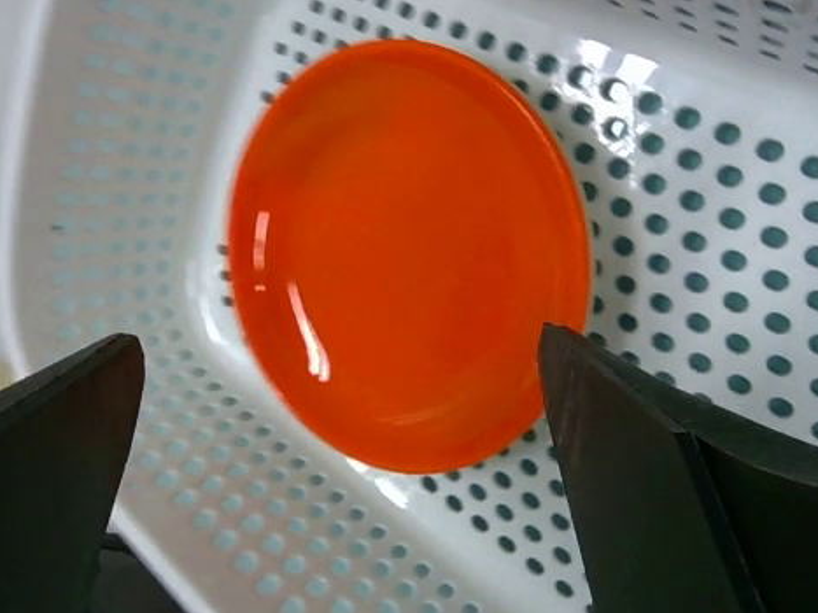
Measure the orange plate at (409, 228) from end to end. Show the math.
Real size ≈ 14.4 cm
Opposite edges: (409, 41), (409, 470)
Apparent size = 470 - 41 = 429 px
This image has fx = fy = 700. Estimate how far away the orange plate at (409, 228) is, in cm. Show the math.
Distance = focal length · real size / apparent size = 700 · 14.4 / 429 = 23.5 cm
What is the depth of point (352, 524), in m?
0.267
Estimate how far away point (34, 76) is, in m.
0.252
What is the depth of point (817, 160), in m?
0.184
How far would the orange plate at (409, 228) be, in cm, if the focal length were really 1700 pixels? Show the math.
Distance = focal length · real size / apparent size = 1700 · 14.4 / 429 = 57.1 cm
